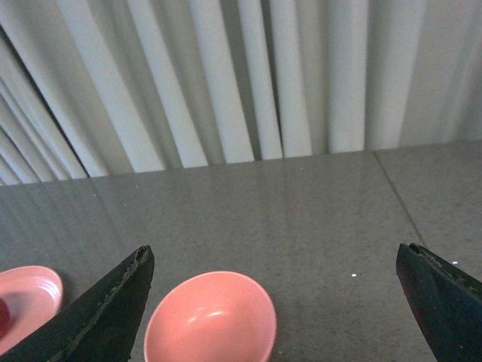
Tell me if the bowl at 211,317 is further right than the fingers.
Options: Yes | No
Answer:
No
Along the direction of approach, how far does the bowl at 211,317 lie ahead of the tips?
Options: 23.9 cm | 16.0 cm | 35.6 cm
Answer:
16.0 cm
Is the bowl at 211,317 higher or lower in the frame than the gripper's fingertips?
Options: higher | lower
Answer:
lower
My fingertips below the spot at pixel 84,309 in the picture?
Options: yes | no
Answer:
no
